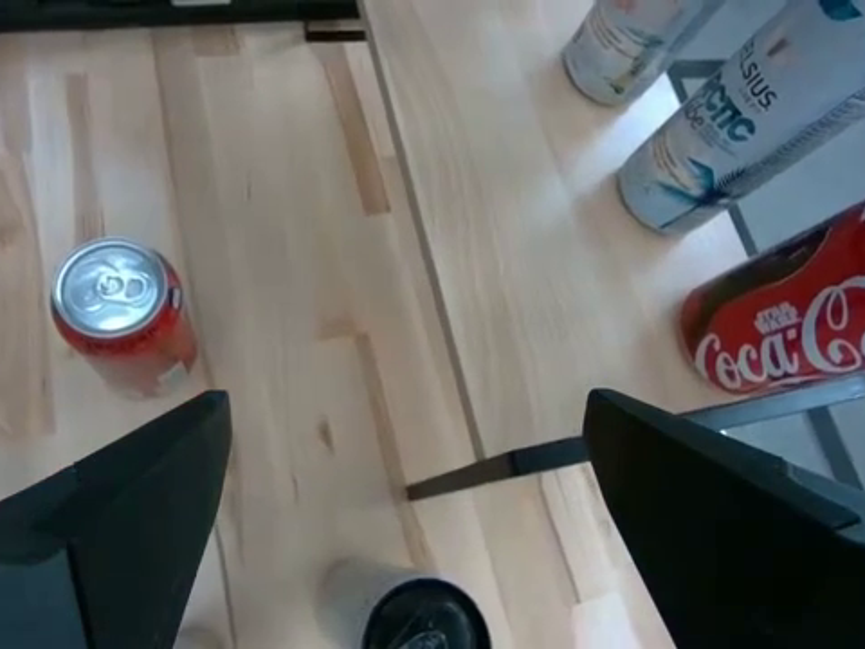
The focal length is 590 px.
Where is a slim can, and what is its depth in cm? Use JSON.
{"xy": [628, 42], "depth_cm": 31.8}
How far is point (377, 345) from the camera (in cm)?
43.8
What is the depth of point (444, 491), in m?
0.347
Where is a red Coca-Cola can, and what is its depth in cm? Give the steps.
Location: (828, 309)
Edges: (806, 231), (840, 373)
Size in pixels = √((840 − 806)² + (373 − 231)²) = 146 px
True size ≈ 6.2 cm
Depth = focal length × true size ÷ size in pixels = 590 × 6.2 ÷ 146 = 25.1 cm
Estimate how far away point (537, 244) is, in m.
0.319
